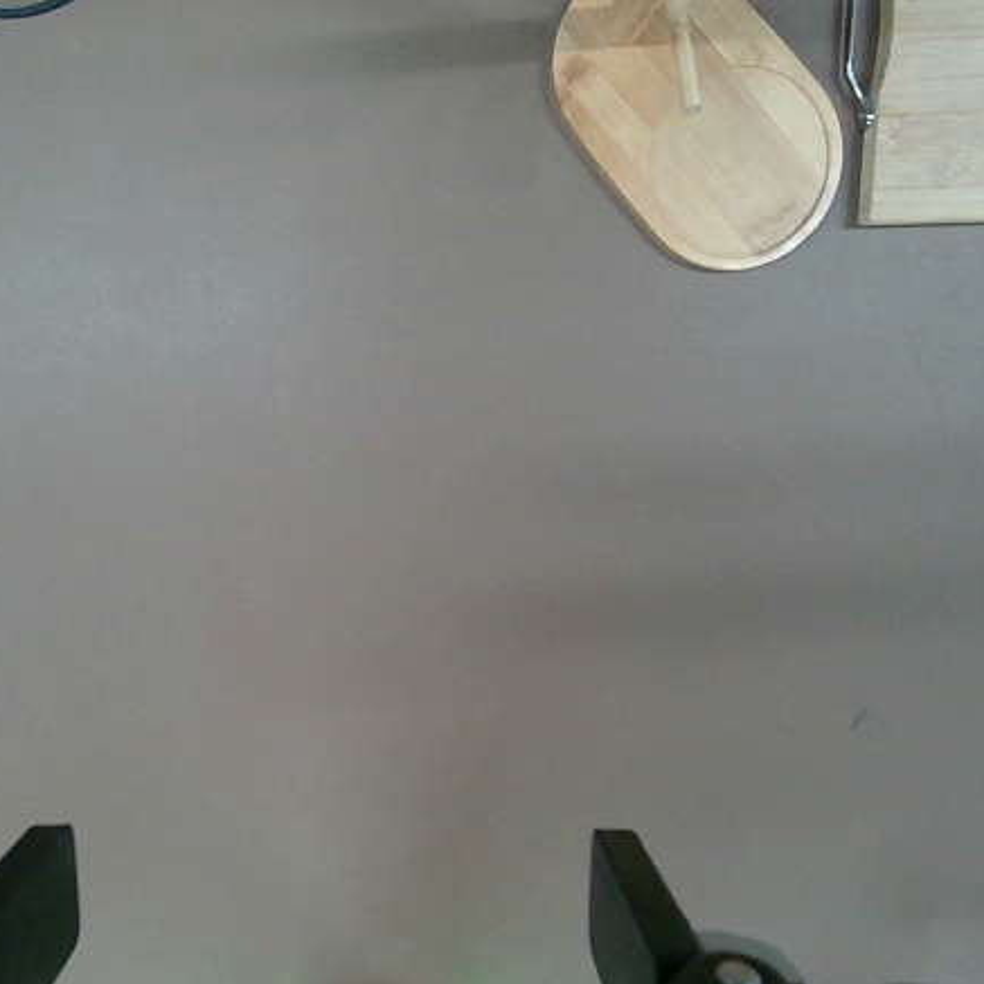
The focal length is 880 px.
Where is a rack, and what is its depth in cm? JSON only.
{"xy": [696, 136], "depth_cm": 57.2}
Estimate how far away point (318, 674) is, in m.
0.66
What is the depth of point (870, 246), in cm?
59.4
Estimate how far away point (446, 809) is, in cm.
68.4
